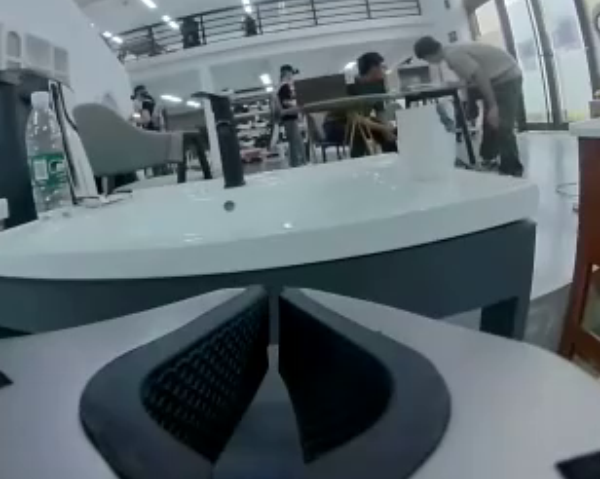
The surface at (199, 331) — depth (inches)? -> roughly 3.0 in
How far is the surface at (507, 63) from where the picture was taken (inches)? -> roughly 60.9 in
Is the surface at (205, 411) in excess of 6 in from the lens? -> no
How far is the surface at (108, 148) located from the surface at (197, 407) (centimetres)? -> roughly 107.1 cm
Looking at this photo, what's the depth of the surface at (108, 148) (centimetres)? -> roughly 86.8 cm
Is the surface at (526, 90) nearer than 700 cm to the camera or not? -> yes
